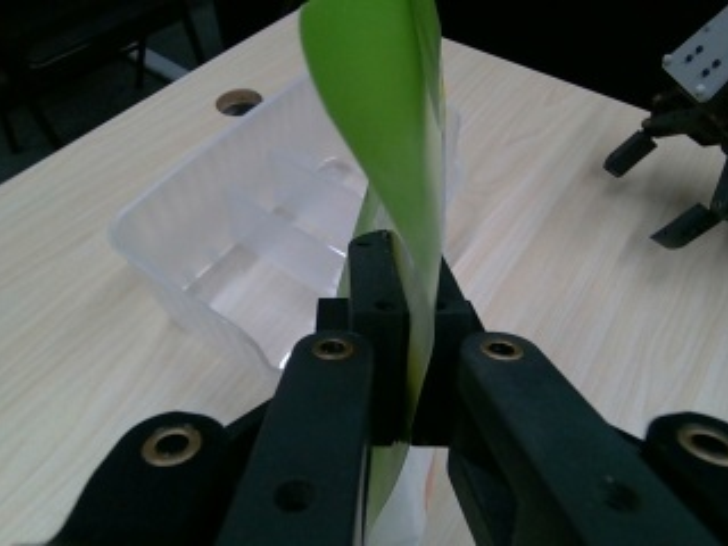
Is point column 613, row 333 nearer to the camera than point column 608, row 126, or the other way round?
point column 613, row 333
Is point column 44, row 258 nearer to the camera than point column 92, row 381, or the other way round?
point column 92, row 381
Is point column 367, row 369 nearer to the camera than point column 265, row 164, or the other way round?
point column 367, row 369
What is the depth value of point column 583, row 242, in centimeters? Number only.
41.3
